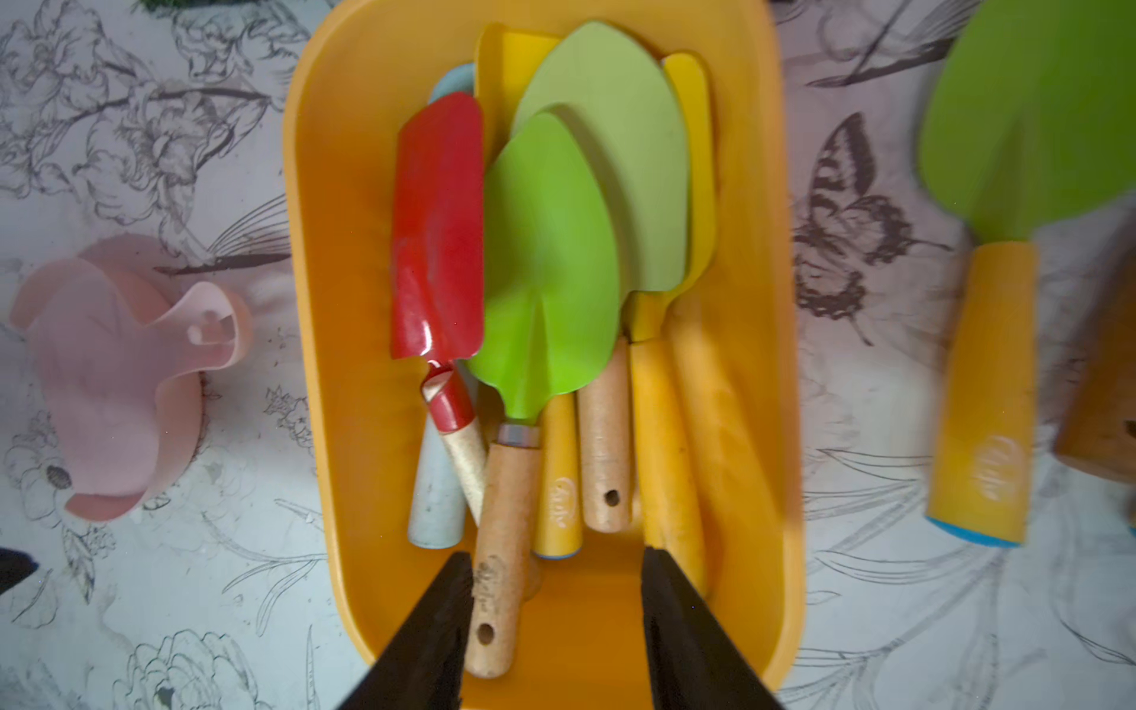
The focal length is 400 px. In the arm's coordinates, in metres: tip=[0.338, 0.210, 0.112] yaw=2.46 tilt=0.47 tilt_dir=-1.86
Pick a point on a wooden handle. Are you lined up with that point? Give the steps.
Wooden handle: at (605, 407)
Spot straight below the gripper: (595, 470)
Offset right in the picture ≈ 0.004 m
Offset up in the picture ≈ 0.025 m
Picture right, in the arm's axes = (cos(yaw), sin(yaw)) = (cos(2.46), sin(2.46)) = (-0.777, 0.630)
Picture up, in the arm's axes = (-sin(yaw), cos(yaw)) = (-0.630, -0.777)
Move = offset right × picture right + offset up × picture up = 0.004 × (-0.777, 0.630) + 0.025 × (-0.630, -0.777) = (-0.019, -0.017) m
New position = tip + move = (0.338, 0.210) + (-0.019, -0.017) = (0.319, 0.193) m
Distance to move = √((-0.019)² + (-0.017)²) = 0.025 m
Lined up (within 0.02 m)? 0.025 ≥ 0.02, so no
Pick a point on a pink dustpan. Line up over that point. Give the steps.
Pink dustpan: at (120, 351)
Spot straight below the gripper: (595, 470)
Offset right in the picture ≈ -0.297 m
Offset up in the picture ≈ 0.044 m
Picture right, in the arm's axes = (cos(yaw), sin(yaw)) = (cos(2.46), sin(2.46)) = (-0.777, 0.630)
Picture up, in the arm's axes = (-sin(yaw), cos(yaw)) = (-0.630, -0.777)
Move = offset right × picture right + offset up × picture up = -0.297 × (-0.777, 0.630) + 0.044 × (-0.630, -0.777) = (0.203, -0.221) m
New position = tip + move = (0.338, 0.210) + (0.203, -0.221) = (0.541, -0.011) m
Distance to move = √(0.203² + (-0.221)²) = 0.300 m
Lined up already (within 0.02 m)? 0.300 ≥ 0.02, so no
